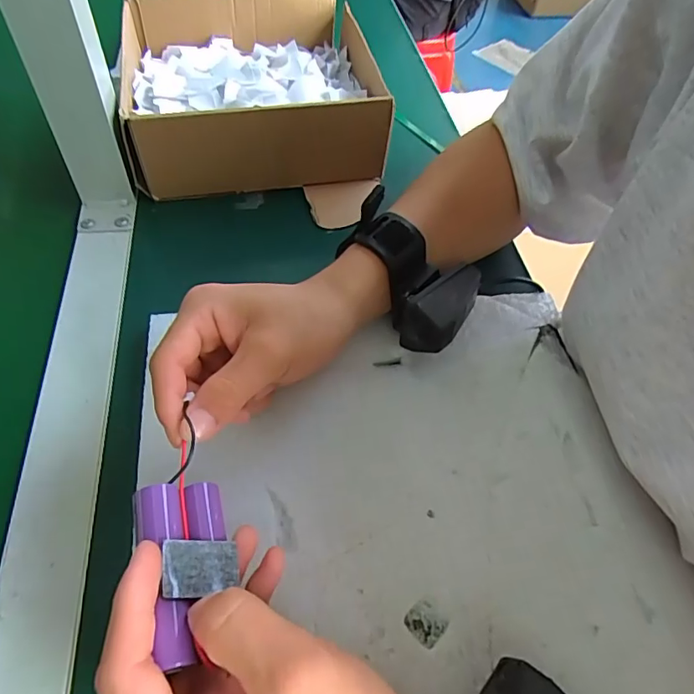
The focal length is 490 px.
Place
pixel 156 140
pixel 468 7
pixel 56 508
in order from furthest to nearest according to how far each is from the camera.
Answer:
pixel 468 7 → pixel 156 140 → pixel 56 508

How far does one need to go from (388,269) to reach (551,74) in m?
0.153

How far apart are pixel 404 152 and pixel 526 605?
0.374 metres

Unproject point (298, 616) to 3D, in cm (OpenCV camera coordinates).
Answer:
(-2.3, 12.4, 22.8)

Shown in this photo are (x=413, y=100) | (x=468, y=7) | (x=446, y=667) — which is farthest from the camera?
(x=468, y=7)

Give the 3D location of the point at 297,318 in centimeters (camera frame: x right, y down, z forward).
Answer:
(-2.5, -1.4, 24.3)

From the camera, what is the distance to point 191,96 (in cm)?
37.7

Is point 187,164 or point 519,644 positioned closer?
point 519,644

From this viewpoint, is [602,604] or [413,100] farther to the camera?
[413,100]

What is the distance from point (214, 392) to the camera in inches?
8.87

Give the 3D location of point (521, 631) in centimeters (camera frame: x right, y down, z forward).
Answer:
(8.1, 13.3, 23.7)

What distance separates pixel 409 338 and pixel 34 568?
0.755ft

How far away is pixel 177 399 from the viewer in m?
0.222

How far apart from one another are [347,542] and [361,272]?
14.6 centimetres

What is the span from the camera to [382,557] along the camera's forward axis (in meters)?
0.248

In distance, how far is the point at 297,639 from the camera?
14.8cm

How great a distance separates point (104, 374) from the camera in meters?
0.297

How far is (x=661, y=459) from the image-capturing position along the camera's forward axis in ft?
0.792

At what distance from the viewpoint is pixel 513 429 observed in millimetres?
292

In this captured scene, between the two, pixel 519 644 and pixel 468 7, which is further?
pixel 468 7

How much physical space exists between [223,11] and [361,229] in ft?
1.090

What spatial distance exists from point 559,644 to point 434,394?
136 mm

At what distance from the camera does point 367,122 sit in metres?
0.377
